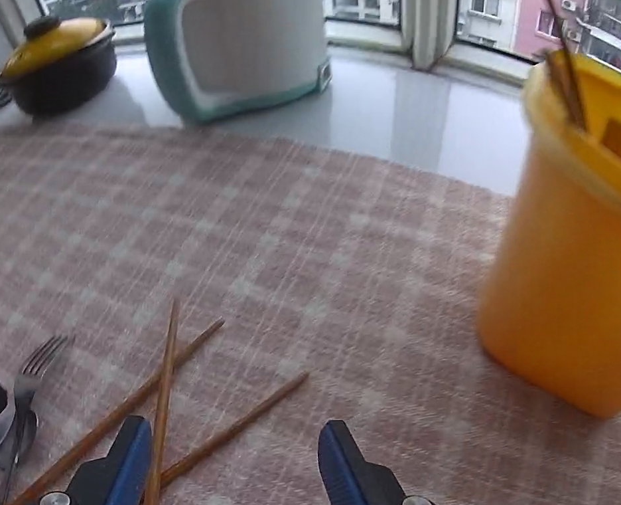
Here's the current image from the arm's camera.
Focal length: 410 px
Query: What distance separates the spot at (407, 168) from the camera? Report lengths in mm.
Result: 312 mm
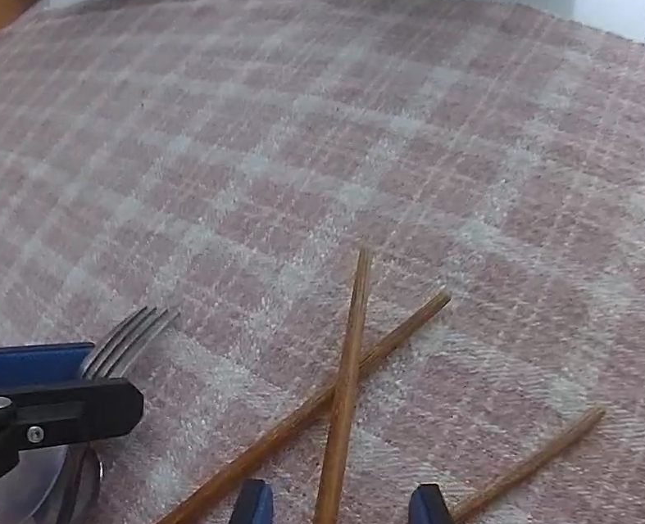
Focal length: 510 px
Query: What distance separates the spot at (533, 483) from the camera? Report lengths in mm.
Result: 118 mm
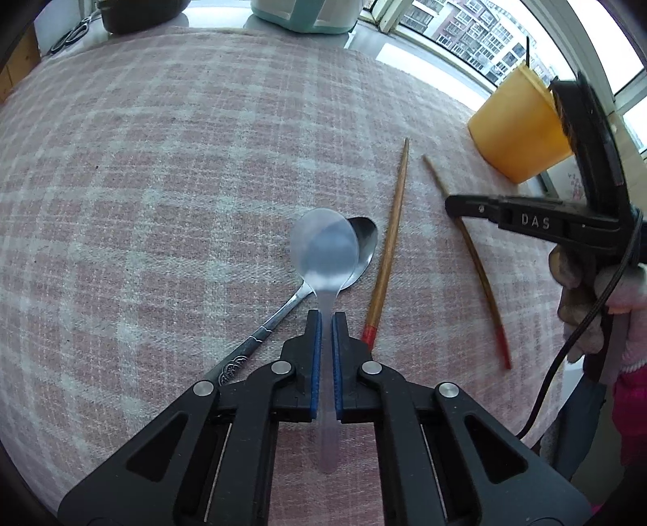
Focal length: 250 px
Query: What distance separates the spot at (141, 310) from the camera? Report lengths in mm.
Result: 101 mm
